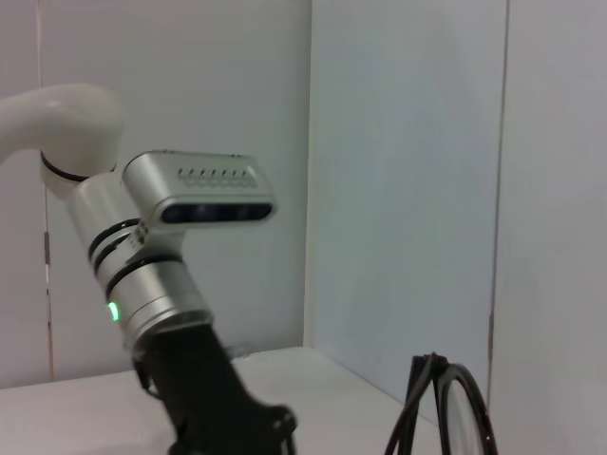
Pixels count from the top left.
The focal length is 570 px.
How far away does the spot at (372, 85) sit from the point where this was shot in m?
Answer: 0.730 m
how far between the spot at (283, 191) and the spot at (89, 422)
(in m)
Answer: 0.415 m
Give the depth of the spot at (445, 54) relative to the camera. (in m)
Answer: 0.611 m
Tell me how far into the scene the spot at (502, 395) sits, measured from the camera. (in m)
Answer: 0.553 m
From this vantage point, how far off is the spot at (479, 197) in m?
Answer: 0.572 m
